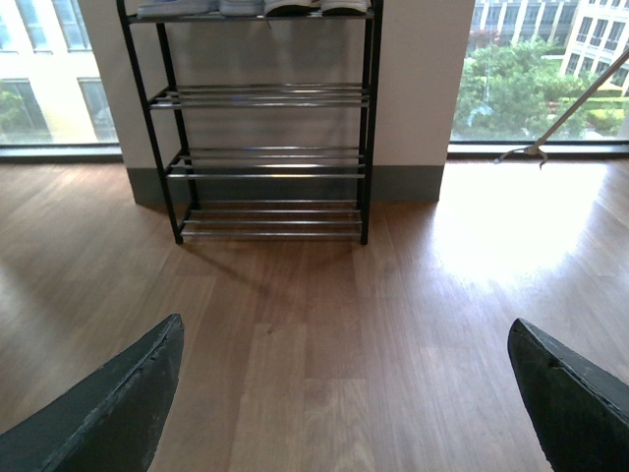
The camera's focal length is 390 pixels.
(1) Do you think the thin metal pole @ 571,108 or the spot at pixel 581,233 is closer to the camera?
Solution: spot at pixel 581,233
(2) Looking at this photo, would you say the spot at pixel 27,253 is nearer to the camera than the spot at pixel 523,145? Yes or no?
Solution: yes
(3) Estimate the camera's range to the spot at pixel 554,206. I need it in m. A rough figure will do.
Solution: 1.18
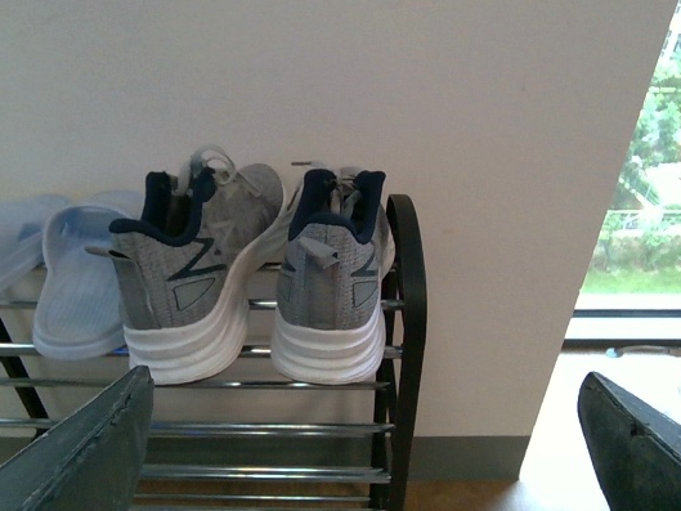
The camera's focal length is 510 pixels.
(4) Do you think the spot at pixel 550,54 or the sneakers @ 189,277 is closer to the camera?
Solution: sneakers @ 189,277
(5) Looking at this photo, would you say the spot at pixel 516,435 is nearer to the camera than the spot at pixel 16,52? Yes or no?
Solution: no
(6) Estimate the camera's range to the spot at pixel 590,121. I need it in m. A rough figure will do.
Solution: 0.50
